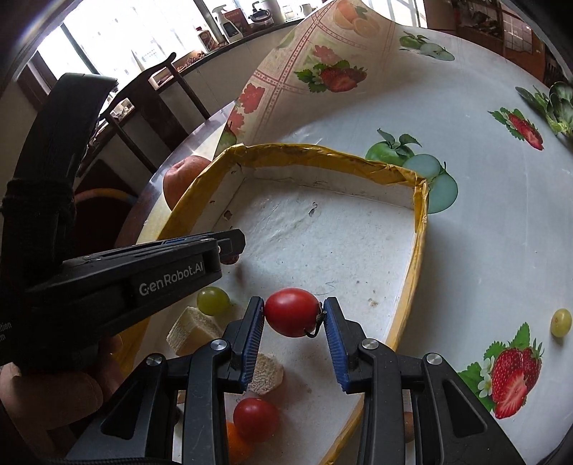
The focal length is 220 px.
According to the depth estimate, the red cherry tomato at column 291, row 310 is 10.7cm from the camera.
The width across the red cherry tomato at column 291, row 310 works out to 2.8cm.
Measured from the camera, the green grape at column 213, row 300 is 15.6cm away.
